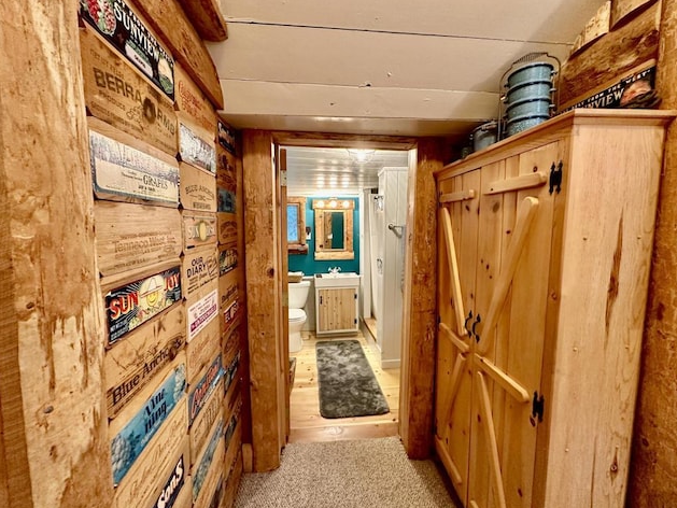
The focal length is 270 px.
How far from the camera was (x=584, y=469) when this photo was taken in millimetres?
904

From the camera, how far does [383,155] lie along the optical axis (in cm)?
260

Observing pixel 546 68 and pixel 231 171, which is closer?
pixel 546 68

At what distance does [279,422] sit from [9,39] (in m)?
2.02

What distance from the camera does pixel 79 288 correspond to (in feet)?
1.59

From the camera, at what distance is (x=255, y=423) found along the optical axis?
1.73m

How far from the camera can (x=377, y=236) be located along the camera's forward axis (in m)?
3.72

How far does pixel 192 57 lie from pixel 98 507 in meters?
1.28

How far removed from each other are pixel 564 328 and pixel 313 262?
12.4 ft

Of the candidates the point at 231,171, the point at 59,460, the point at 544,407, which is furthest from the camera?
the point at 231,171

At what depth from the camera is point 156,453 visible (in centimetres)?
78

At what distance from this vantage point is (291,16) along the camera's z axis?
1.05m

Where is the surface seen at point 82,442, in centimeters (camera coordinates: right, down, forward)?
(-45, 33, 48)

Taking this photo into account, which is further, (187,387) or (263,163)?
(263,163)

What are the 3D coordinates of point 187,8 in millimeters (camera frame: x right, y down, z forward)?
(-513, -839, 941)

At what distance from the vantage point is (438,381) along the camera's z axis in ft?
5.80

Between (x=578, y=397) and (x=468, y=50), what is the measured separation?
1.38 m

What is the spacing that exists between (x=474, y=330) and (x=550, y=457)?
52 cm

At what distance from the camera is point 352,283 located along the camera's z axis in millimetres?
4061

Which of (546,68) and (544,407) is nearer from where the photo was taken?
(544,407)

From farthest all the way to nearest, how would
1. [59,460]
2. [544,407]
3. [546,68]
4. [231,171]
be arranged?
[231,171] → [546,68] → [544,407] → [59,460]

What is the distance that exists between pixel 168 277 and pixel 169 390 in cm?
35

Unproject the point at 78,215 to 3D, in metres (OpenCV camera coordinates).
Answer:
(-0.45, -0.07, 0.48)
